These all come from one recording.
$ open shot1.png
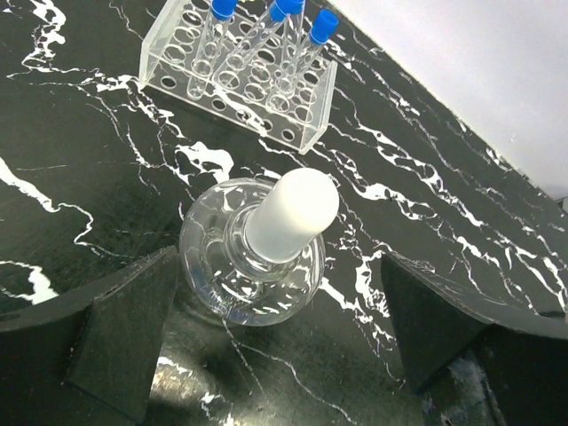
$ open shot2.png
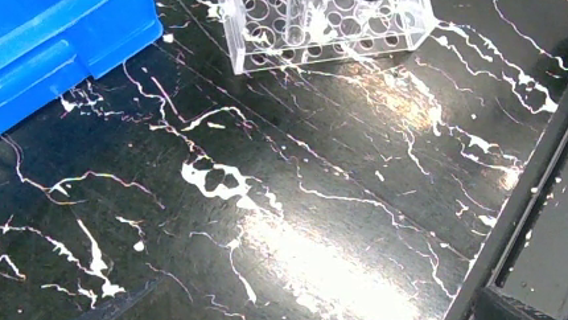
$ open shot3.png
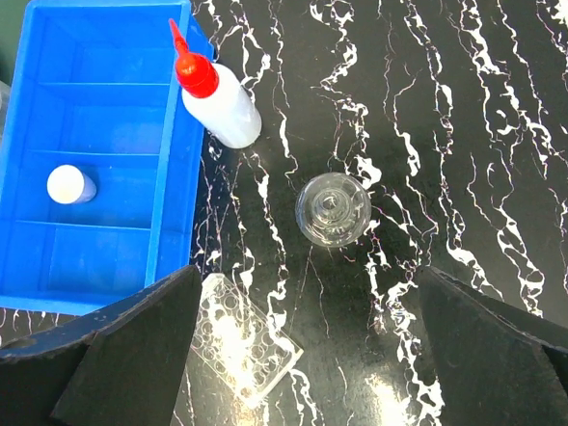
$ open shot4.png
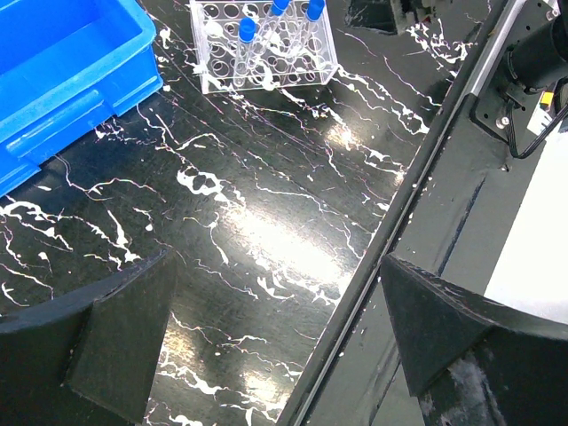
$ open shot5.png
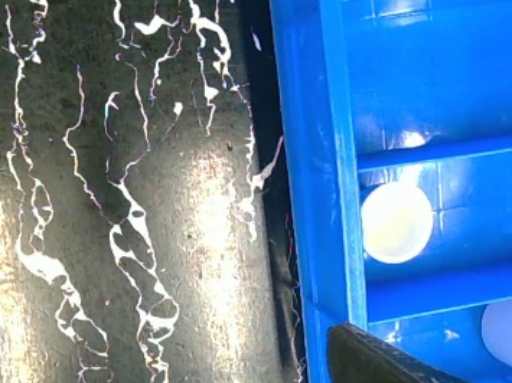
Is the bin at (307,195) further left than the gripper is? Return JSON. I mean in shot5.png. {"result": false}
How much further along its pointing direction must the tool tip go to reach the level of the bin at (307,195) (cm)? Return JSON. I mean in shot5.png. {"result_cm": 13.7}
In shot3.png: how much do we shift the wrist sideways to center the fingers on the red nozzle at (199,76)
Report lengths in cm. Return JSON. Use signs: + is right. {"right_cm": -9.8}
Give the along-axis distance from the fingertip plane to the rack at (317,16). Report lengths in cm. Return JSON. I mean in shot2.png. {"result_cm": 26.2}
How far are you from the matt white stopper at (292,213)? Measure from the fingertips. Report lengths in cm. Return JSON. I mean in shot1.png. {"result_cm": 3.0}
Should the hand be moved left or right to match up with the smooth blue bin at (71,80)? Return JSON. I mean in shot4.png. {"result": "left"}
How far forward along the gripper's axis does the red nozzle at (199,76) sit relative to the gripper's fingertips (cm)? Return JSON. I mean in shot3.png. {"result_cm": 23.6}
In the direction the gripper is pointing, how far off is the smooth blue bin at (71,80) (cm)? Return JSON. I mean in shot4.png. {"result_cm": 14.3}
